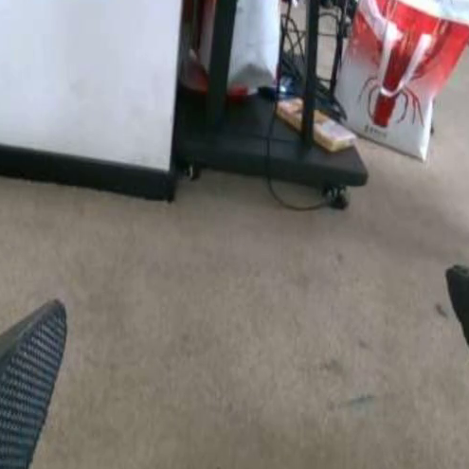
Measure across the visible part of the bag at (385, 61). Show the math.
True size ≈ 25.2 cm
Endpoints: (347, 48), (443, 83)
Size in the image = √((443 − 347)² + (83 − 48)²) = 102 px
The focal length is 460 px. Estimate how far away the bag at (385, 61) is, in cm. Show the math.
Depth = focal length × true size ÷ size in the image = 460 × 25.2 ÷ 102 = 113.6 cm
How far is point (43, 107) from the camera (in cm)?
80.0
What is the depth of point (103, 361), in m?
0.59
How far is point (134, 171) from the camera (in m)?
0.85
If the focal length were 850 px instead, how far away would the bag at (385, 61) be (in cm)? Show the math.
Depth = focal length × true size ÷ size in the image = 850 × 25.2 ÷ 102 = 210.0 cm
